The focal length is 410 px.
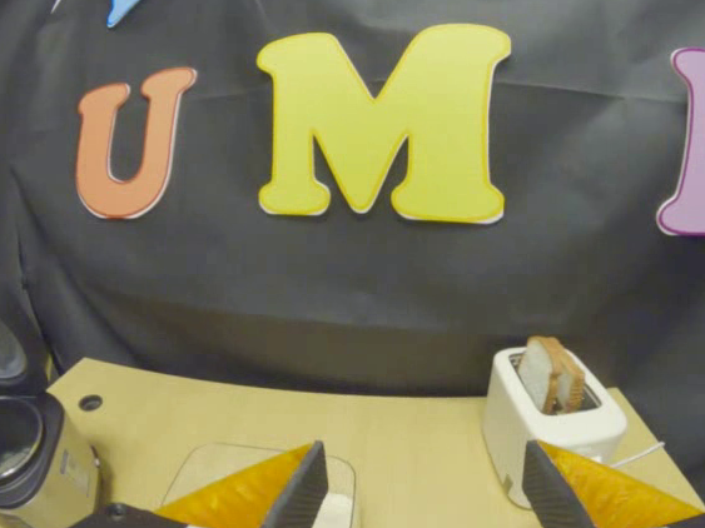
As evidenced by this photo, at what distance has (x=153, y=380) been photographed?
0.734 meters

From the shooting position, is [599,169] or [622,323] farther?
[622,323]

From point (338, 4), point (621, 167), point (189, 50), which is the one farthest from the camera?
point (189, 50)

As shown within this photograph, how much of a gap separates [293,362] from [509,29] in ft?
2.111

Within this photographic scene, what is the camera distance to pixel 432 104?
18.36 inches

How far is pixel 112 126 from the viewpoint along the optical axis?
0.656 m

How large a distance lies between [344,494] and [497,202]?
443mm

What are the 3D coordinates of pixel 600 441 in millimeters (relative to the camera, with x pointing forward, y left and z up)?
(316, -240, -196)

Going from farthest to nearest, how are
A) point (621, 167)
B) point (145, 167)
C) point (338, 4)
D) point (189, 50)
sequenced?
point (145, 167)
point (189, 50)
point (338, 4)
point (621, 167)

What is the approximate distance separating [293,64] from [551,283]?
487 millimetres

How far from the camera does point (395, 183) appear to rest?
51.7 cm

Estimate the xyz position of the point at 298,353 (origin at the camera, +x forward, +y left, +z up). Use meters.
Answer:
(0.655, 0.090, -0.162)

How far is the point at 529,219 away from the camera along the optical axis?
46.6 cm

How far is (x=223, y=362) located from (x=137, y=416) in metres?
0.207

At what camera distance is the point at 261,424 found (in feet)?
1.957

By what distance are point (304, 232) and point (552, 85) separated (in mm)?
394

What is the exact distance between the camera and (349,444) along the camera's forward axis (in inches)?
21.29

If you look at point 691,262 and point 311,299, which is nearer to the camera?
point 691,262

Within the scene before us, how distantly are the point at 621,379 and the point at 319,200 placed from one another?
0.569 meters

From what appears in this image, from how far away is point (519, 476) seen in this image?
14.46 inches

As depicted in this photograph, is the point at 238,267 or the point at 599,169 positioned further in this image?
the point at 238,267

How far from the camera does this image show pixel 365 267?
56.5cm

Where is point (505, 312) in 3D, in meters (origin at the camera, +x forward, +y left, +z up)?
(0.517, -0.203, -0.070)
